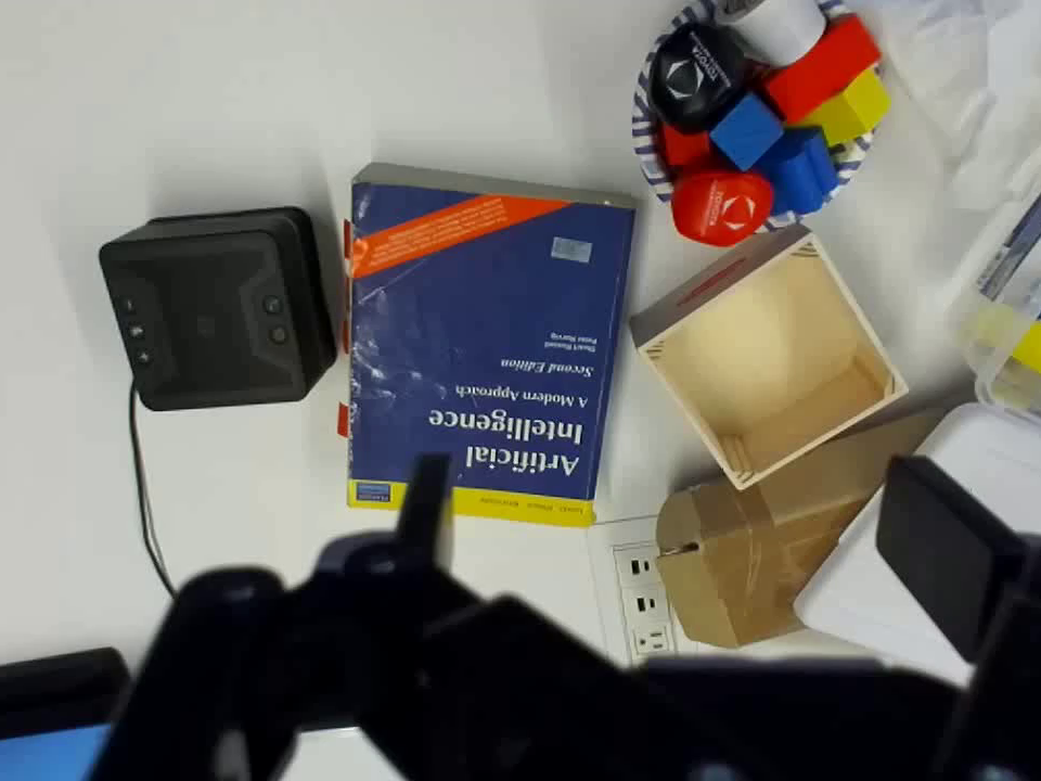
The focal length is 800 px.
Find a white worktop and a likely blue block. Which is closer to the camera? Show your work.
White worktop: pixel (229, 107), depth ≈ 51.4 cm
Likely blue block: pixel (747, 131), depth ≈ 45.1 cm
Depths: 45.1 < 51.4
Closer to the camera: likely blue block
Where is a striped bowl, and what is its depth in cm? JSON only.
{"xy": [647, 141], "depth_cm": 50.6}
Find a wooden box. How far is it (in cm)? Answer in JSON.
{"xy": [770, 347], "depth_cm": 58.6}
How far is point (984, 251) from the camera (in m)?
0.556
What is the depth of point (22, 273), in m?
0.557
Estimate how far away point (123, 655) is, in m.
0.689
